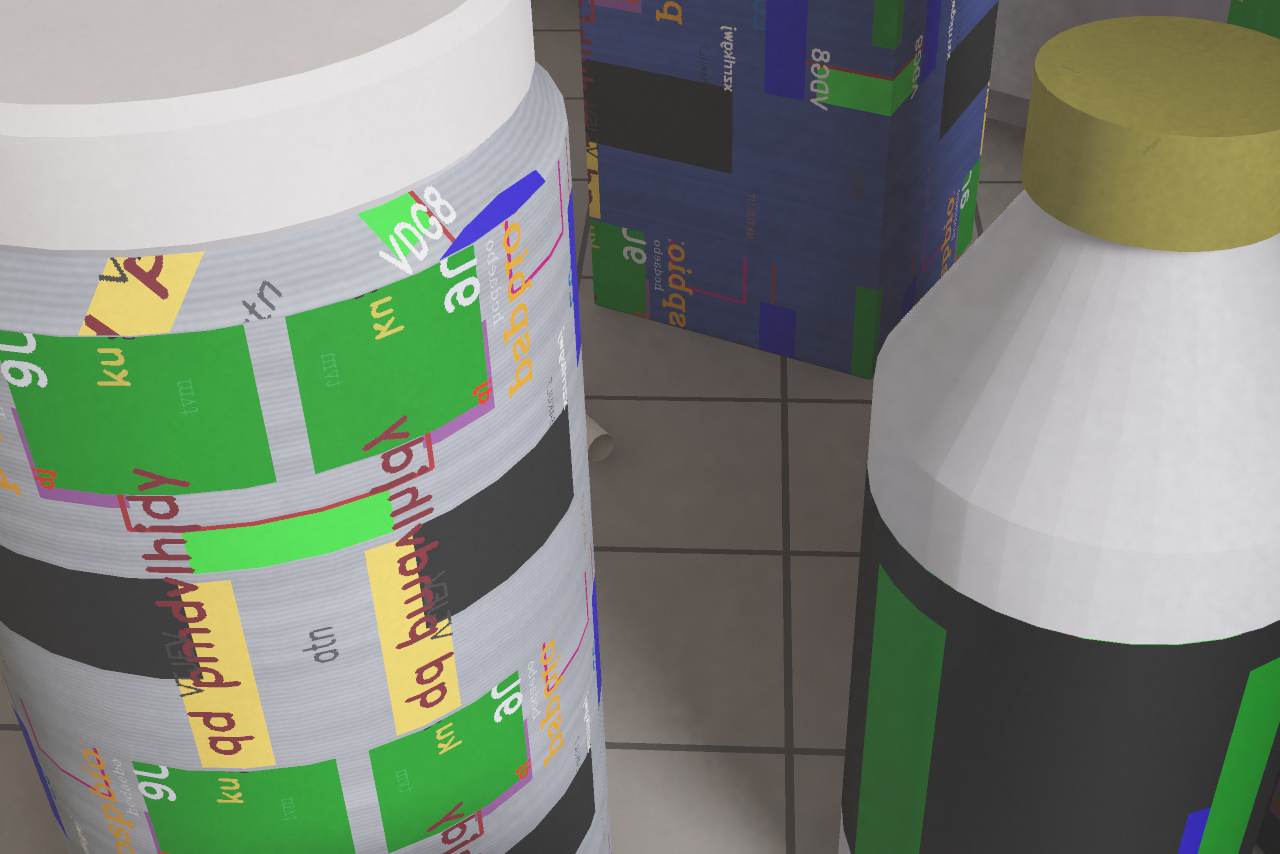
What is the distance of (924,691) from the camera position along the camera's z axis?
198 mm

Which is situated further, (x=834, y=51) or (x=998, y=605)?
(x=834, y=51)

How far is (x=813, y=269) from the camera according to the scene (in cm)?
34.8

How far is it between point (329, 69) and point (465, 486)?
4.8 cm

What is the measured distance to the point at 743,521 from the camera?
1.051ft

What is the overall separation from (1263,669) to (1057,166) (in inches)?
2.55

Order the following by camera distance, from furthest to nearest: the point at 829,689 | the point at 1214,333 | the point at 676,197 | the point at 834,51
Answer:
the point at 676,197, the point at 834,51, the point at 829,689, the point at 1214,333

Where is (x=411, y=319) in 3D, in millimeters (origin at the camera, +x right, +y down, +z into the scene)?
(-22, -10, 152)

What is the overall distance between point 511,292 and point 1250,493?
81 mm

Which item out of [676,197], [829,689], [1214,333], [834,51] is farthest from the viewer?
[676,197]

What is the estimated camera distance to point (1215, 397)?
0.168 metres

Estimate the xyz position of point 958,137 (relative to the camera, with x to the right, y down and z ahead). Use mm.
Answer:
(74, -67, 367)

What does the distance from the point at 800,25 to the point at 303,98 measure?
0.644 feet

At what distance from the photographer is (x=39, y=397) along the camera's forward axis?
147mm

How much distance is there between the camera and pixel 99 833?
193mm

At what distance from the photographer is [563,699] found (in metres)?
0.202

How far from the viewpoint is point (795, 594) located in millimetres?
303

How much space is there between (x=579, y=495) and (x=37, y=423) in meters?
0.067

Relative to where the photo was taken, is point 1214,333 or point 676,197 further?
point 676,197

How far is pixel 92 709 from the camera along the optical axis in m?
0.176

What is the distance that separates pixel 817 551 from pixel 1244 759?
0.125 m

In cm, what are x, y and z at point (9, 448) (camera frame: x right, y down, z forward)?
(-6.1, 0.2, 15.3)

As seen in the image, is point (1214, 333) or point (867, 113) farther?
point (867, 113)
